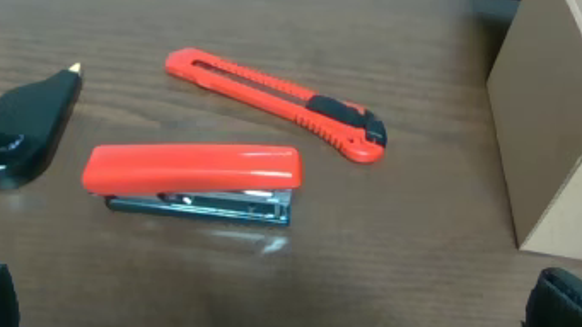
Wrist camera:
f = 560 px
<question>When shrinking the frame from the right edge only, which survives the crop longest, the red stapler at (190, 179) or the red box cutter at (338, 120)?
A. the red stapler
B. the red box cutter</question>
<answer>A.</answer>
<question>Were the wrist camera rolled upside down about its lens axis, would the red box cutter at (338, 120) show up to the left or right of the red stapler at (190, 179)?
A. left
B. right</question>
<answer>A.</answer>
